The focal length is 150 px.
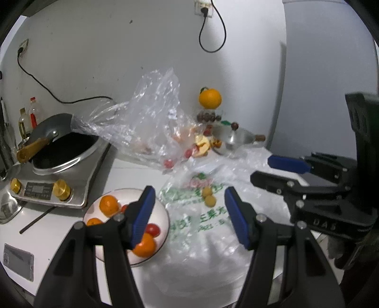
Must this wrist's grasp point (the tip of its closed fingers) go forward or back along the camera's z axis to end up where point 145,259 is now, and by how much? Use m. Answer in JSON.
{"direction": "forward", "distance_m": 0.038}

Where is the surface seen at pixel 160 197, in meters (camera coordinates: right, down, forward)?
(-0.062, 0.099, 0.307)

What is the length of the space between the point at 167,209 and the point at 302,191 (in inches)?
9.83

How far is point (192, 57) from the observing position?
0.567 m

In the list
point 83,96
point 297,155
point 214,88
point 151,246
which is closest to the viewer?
point 151,246

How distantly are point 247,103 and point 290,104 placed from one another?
28.4cm

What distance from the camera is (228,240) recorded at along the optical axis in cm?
23.3

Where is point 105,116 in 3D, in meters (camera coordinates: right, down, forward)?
(-0.285, -0.126, 0.431)

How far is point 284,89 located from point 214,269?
74.6 cm

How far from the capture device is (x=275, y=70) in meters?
0.700

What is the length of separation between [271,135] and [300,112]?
1.626 ft

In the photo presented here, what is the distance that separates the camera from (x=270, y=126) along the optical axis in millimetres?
917

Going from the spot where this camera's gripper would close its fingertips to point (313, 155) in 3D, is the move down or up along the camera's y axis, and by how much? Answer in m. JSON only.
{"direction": "up", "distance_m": 0.031}

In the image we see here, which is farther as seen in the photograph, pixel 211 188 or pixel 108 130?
pixel 108 130

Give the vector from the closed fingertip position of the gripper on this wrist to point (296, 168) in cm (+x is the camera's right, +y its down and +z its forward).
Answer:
(12.9, -1.6, 0.8)

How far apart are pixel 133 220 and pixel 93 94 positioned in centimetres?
66.3

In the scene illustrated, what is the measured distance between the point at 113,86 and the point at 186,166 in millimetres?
498

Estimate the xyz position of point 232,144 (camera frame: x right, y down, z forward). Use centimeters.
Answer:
(14.0, -2.6, 45.0)

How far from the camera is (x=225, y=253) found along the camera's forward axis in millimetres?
209

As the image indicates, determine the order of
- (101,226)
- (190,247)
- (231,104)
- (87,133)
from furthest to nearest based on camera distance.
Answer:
(231,104) > (87,133) > (190,247) > (101,226)

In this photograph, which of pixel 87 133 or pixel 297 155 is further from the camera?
pixel 297 155

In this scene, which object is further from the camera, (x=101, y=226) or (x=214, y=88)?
(x=214, y=88)

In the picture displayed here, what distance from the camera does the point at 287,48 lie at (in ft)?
1.409

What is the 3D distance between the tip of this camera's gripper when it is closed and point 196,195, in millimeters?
218

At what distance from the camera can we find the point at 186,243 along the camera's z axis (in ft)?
0.747

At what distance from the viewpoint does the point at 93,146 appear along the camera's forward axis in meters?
0.340

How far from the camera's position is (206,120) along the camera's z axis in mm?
618
